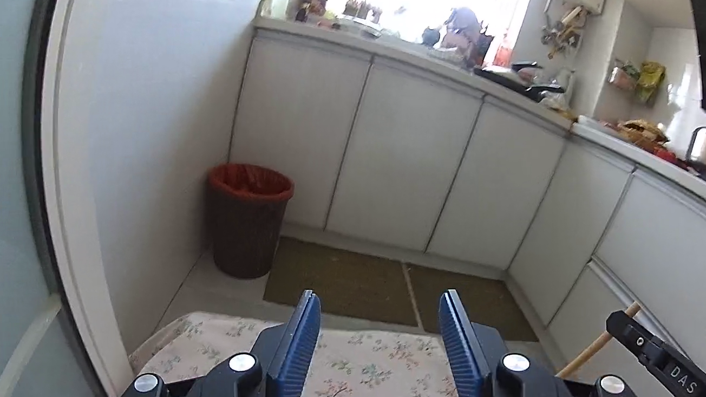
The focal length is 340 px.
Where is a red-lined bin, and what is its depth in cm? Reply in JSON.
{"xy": [249, 219], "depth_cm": 89.2}
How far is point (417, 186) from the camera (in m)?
1.20
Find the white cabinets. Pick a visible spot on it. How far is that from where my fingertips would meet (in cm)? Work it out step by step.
Where the fingertips would meet: pixel (382, 305), depth ≈ 13.1 cm
White cabinets: pixel (405, 166), depth ≈ 116.5 cm
Forward = object depth - fingertip depth = 116.5 - 13.1 = 103.4 cm
Right of the fingertips ≈ 7.7 cm
Down from the fingertips ≈ -21.8 cm
Total distance = √(forward² + right² + down²) = √(103.4² + 7.7² + (-21.8)²) = 106.0 cm
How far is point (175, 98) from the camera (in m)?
0.56
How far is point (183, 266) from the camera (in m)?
0.85
